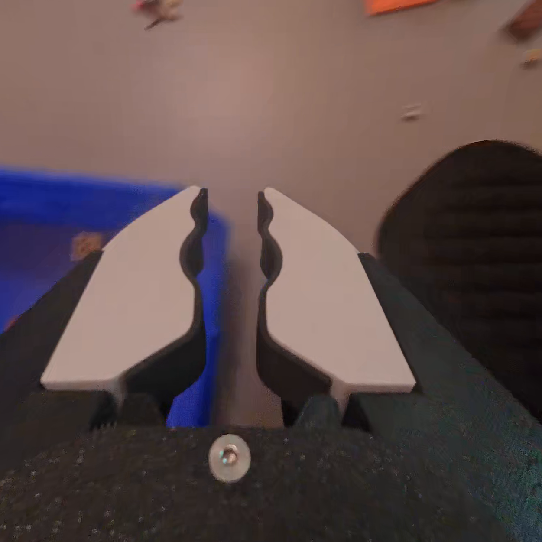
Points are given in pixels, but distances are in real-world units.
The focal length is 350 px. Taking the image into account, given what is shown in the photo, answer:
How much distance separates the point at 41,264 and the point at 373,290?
256mm

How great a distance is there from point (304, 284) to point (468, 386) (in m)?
0.036

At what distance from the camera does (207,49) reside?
0.820ft

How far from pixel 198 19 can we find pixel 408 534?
318mm

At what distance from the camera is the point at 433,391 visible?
0.227 feet

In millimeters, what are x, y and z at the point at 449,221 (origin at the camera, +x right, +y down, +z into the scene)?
(110, -33, 226)

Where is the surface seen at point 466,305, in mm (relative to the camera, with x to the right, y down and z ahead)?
(114, 17, 225)

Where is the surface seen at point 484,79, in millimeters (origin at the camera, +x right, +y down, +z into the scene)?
(149, -136, 243)

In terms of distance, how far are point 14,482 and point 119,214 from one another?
0.172 metres

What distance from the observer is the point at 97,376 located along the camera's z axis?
6.4 cm

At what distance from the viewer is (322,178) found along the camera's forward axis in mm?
248

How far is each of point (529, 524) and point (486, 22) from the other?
307mm

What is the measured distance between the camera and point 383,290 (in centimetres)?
8.8

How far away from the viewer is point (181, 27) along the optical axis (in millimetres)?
251

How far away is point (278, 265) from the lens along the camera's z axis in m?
0.092

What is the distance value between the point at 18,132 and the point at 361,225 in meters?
0.283

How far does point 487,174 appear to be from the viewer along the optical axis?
0.738ft

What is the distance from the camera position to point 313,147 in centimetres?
24.8
